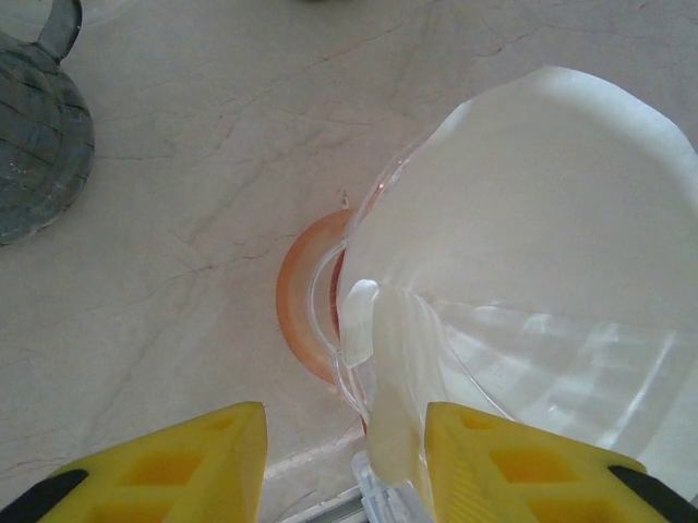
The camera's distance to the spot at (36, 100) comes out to 18 cm.
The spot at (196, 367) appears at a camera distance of 24 cm.
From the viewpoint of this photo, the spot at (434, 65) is 29 cm away.
